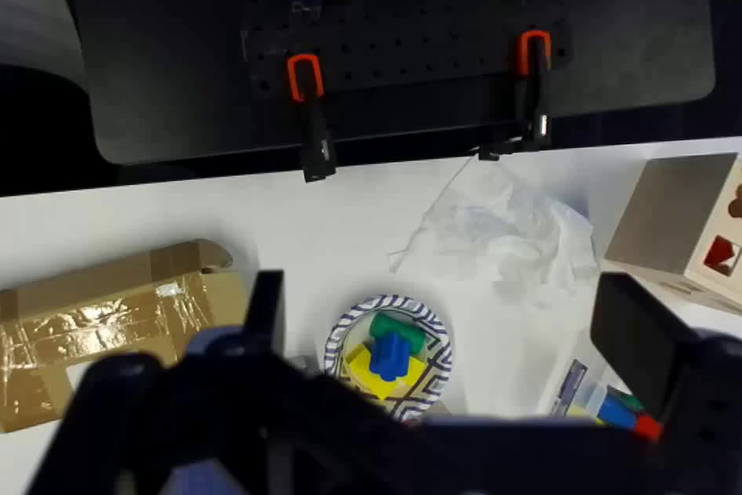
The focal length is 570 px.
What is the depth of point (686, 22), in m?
0.567
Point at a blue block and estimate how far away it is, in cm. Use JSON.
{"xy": [389, 356], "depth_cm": 65.5}
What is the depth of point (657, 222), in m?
0.664
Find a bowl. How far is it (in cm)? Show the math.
Location: (438, 351)
Opposite edges: (341, 316), (445, 383)
Span in the image = √((445 - 341)² + (383 - 316)²) = 124 px
Real span ≈ 15.2 cm
Depth = focal length × real span / span in the image = 570 × 15.2 / 124 = 69.9 cm
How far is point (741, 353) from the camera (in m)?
0.113
